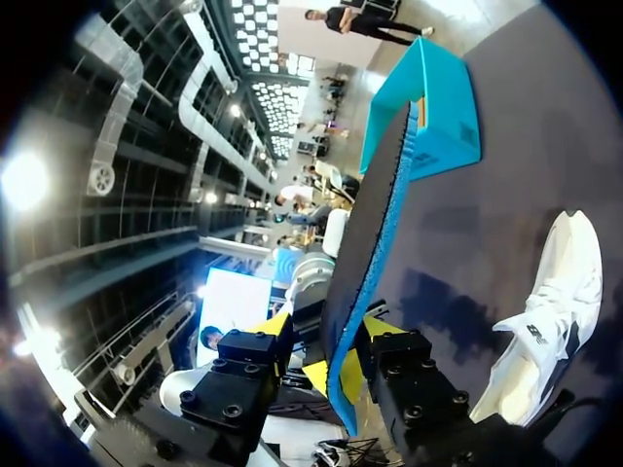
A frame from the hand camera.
Along the viewing direction, how far away is pixel [290, 113]?
[1] 3.88m
[2] 1.36m
[3] 6.56m
[4] 2.30m
Answer: 3
Please report how much more distance separates the camera from pixel [205, 170] than from pixel [379, 348].
[1] 4.05m
[2] 2.75m
[3] 5.96m
Answer: 3
Quick one: pixel [294, 158] or pixel [314, 104], which is farther out from the camera?
[1] pixel [294, 158]
[2] pixel [314, 104]
Answer: 1
What's the straight distance from pixel [290, 113] over to pixel [314, 104]?
[1] 1.07m
[2] 1.60m
[3] 0.48m
[4] 0.72m
Answer: 1
How far back from the lens is pixel [208, 205]?
[1] 4.43m
[2] 6.40m
[3] 9.26m
Answer: 2
I'm wondering how far pixel [379, 348] is from pixel [248, 265].
[1] 15.27m
[2] 7.10m
Answer: 2
Could you estimate how far pixel [248, 265] is from the camera?
[1] 6.62m
[2] 3.96m
Answer: 1
